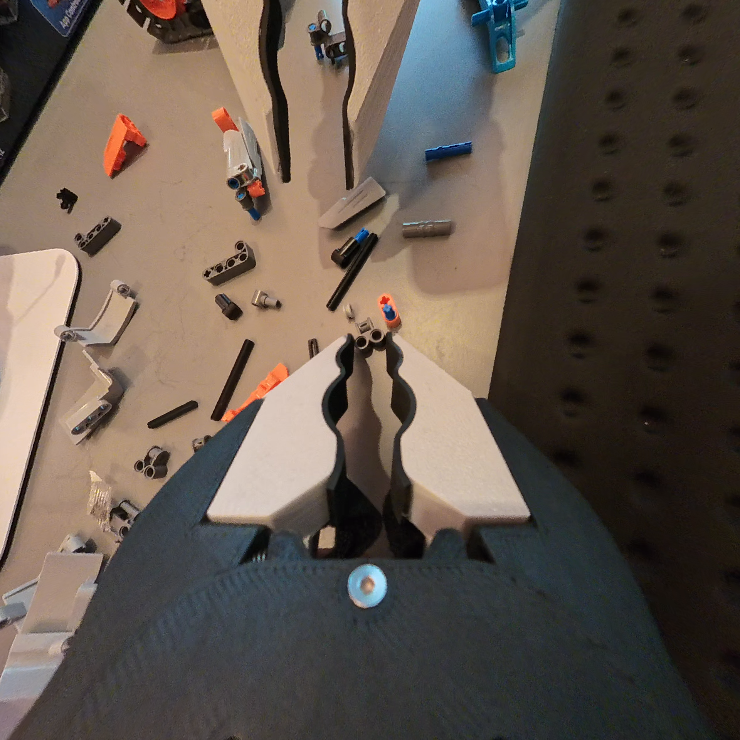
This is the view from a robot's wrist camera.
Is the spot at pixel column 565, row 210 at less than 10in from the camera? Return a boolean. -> True
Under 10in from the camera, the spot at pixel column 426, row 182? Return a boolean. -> True
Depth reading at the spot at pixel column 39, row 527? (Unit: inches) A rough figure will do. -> 7
